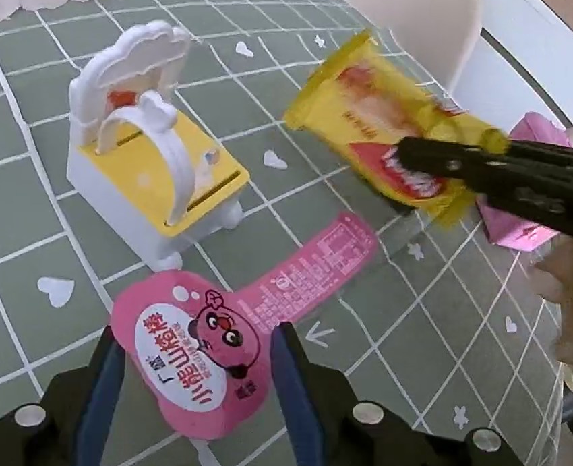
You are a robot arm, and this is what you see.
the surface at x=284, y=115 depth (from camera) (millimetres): 246
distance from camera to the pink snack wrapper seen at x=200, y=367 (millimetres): 111
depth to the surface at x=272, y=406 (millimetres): 164
